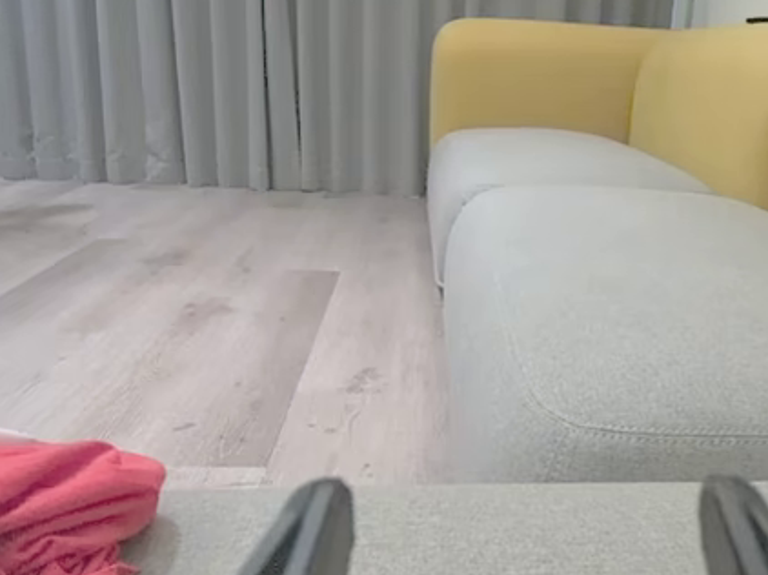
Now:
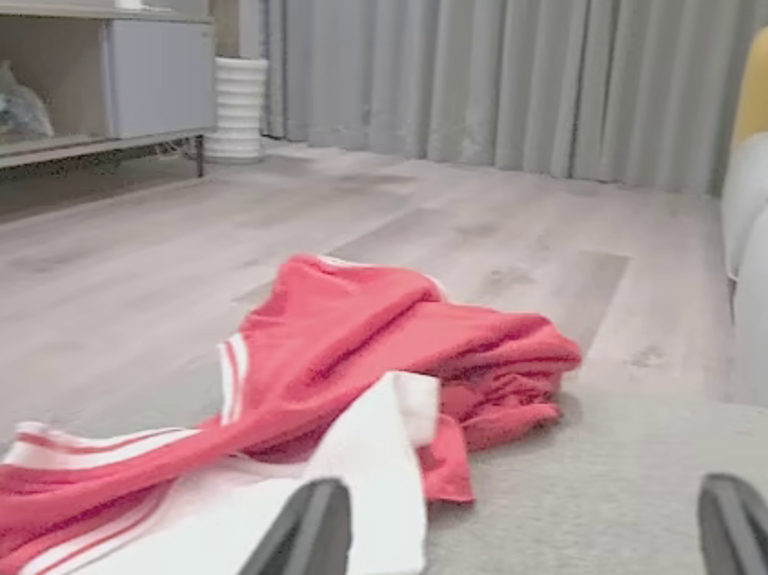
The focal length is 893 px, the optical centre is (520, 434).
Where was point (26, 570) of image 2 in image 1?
out of view
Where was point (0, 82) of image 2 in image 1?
out of view
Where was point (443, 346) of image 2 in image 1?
out of view
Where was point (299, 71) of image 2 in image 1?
out of view
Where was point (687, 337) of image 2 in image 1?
[402, 352]
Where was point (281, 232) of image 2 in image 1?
out of view
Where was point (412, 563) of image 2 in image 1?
out of view
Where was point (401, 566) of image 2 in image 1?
out of view
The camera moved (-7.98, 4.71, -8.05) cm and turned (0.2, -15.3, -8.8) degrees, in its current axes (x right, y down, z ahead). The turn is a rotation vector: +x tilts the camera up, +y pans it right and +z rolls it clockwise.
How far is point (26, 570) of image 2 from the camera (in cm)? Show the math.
In image 1: out of view, so can't triangulate
Estimated depth ~ 30.0 cm
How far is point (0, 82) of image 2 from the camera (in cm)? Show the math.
In image 1: out of view, so can't triangulate
Estimated depth ~ 230.4 cm
